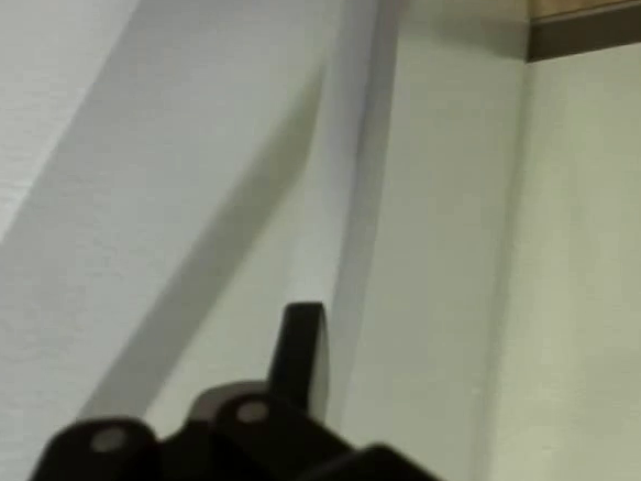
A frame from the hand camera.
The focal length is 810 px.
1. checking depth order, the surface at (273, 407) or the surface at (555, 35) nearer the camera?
the surface at (273, 407)
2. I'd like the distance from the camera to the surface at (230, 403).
11.7 cm
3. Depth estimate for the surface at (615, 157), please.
106.7 cm
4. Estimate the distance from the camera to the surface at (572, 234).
102.0 cm
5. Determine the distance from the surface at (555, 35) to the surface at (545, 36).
1.5 cm
